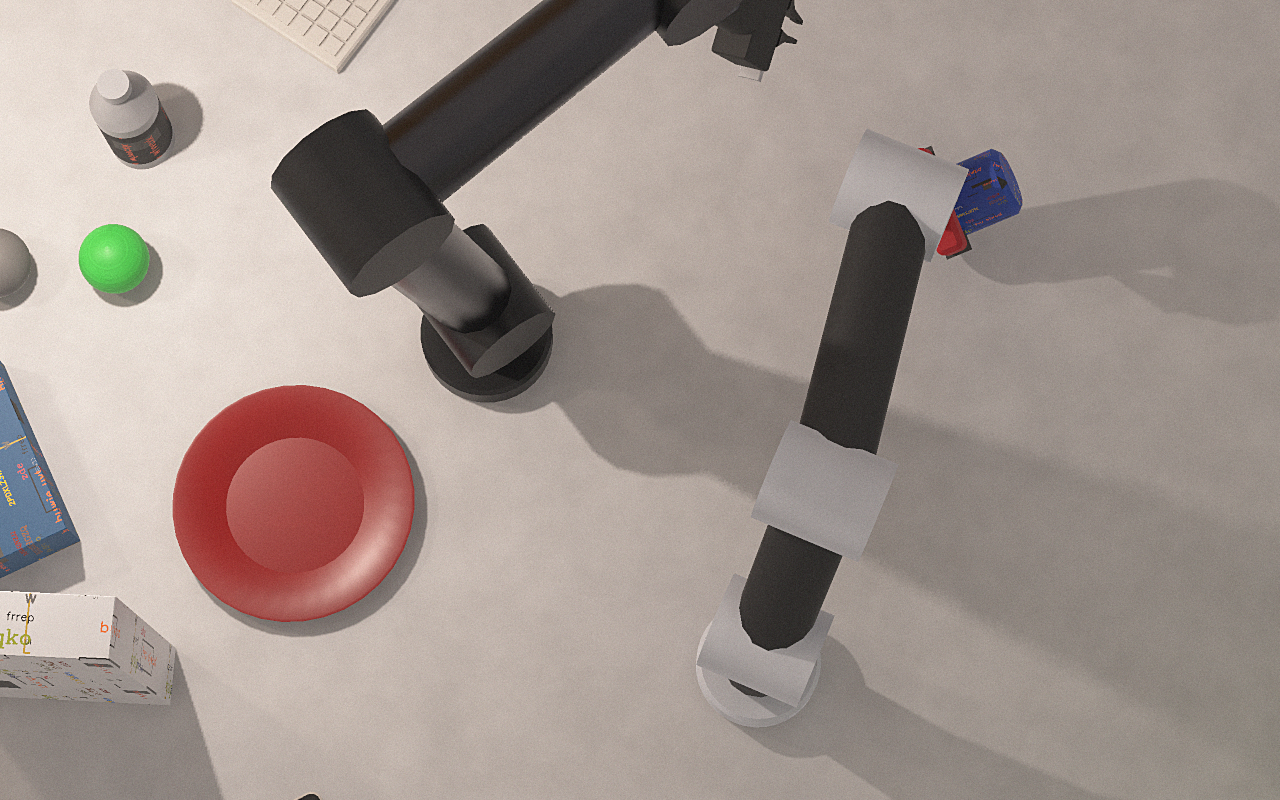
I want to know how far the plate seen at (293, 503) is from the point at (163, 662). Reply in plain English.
They're about 0.6 feet apart.
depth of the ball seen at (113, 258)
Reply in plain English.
Roughly 7.9 feet from the viewpoint.
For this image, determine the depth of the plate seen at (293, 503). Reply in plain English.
Roughly 7.9 feet.
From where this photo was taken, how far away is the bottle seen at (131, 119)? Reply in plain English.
Estimated at 7.8 feet.
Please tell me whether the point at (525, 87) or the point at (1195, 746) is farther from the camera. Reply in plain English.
The point at (1195, 746) is further away.
